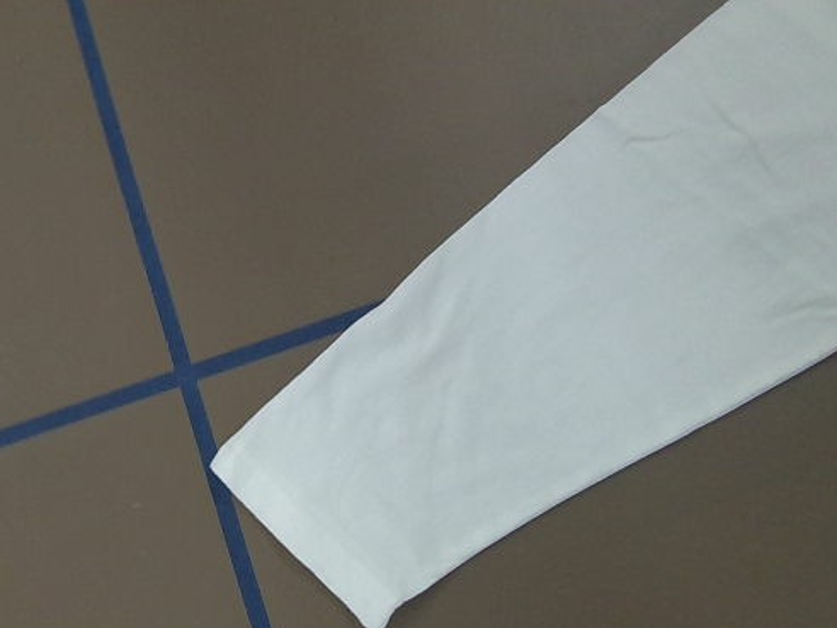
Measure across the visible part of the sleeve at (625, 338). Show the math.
Real size ≈ 16.8 cm
Opposite edges: (502, 191), (698, 426)
Size in the image = √((698 - 502)² + (426 - 191)²) = 306 px
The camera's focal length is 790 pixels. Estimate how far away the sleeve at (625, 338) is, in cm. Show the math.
Distance = focal length × real size / size in the image = 790 × 16.8 / 306 = 43.4 cm
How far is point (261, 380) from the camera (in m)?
0.441
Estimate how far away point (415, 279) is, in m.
0.445
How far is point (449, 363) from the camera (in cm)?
43.7
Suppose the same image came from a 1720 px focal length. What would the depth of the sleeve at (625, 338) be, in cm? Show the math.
Distance = focal length × real size / size in the image = 1720 × 16.8 / 306 = 94.4 cm
